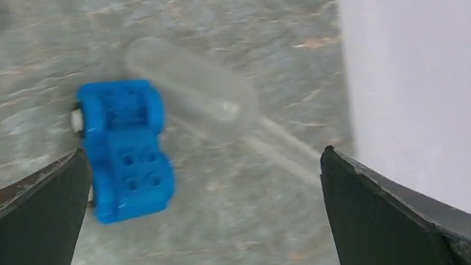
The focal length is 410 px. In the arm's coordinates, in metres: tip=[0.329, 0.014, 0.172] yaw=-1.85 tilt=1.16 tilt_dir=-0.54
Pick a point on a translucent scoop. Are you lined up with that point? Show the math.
Translucent scoop: pixel (208, 93)
Where the gripper would land if lowered straight down: (100, 176)
Gap right in the image ≈ 0.093 m
Gap up in the image ≈ 0.071 m
Image right, in the arm's axes = (cos(yaw), sin(yaw)) = (cos(-1.85), sin(-1.85)) = (-0.276, -0.961)
Image up, in the arm's axes = (-sin(yaw), cos(yaw)) = (0.961, -0.276)
Move = gap right * image right + gap up * image up = 0.093 * (-0.276, -0.961) + 0.071 * (0.961, -0.276) = (0.043, -0.109) m
New position = tip + move = (0.329, 0.014) + (0.043, -0.109) = (0.372, -0.095) m
Distance to move = sqrt(0.043^2 + (-0.109)^2) = 0.117 m
Lined up (within 0.02 m)? 0.117 >= 0.02, so no
